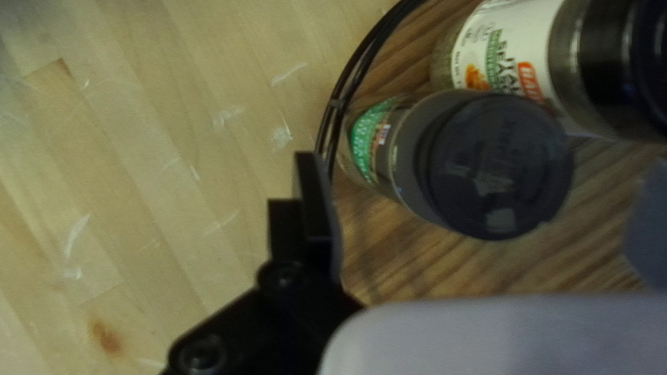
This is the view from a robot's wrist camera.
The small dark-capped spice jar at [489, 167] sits 16.0 cm from the camera.
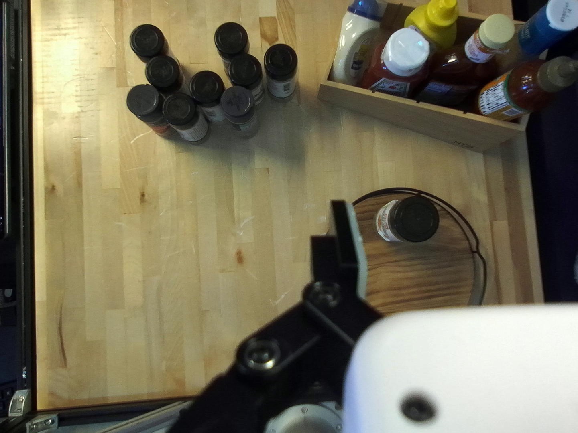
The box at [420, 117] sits 59.0 cm from the camera.
